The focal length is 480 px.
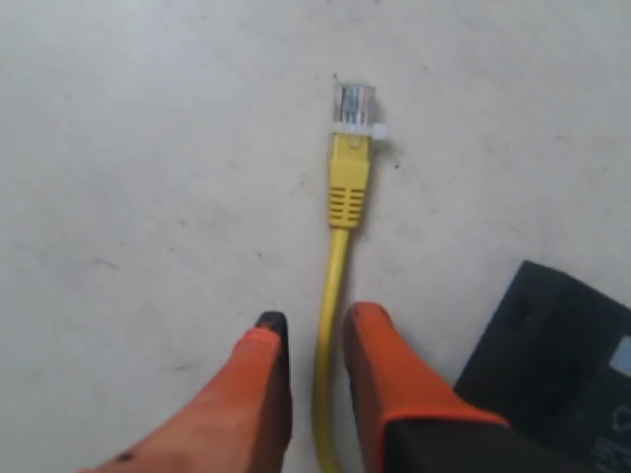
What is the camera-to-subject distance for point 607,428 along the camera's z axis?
12.3 centimetres

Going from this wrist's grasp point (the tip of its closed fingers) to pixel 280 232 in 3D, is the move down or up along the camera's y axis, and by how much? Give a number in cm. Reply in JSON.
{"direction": "up", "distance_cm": 2.9}

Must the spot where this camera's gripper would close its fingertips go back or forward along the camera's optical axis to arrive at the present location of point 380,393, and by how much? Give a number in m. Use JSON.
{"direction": "back", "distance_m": 0.040}

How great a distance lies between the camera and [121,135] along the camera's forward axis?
14.0 centimetres

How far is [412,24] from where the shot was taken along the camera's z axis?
14.0cm

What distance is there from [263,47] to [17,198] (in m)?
0.083

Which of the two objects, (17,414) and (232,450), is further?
(17,414)

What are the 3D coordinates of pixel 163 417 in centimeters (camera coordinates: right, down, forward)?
(-4.5, 5.9, 14.5)

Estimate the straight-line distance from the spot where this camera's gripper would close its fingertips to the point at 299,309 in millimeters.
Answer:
25

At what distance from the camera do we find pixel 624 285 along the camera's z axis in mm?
146

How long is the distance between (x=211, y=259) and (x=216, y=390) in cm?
6.5

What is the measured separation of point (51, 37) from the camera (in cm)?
13.8

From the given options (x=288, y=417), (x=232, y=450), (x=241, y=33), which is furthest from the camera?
(x=241, y=33)

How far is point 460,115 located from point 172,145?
0.084 m

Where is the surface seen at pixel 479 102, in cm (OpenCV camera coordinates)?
(4.8, -3.3, 14.1)

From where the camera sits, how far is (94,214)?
0.141m

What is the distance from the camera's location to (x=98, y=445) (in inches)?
5.70

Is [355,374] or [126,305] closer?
[355,374]

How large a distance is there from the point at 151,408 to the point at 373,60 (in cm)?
12.1

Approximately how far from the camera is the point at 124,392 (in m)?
0.144

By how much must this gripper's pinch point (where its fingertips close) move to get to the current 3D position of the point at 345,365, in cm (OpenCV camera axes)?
(0.8, 1.0, 2.2)

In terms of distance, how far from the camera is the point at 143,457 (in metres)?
0.063

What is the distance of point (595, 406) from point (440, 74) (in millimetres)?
97

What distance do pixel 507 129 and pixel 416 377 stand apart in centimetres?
8.8

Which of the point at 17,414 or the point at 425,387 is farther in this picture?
the point at 17,414

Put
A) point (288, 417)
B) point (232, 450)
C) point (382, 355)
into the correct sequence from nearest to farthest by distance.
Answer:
point (232, 450), point (382, 355), point (288, 417)

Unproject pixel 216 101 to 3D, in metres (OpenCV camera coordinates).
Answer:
(-0.028, -0.033, 0.140)
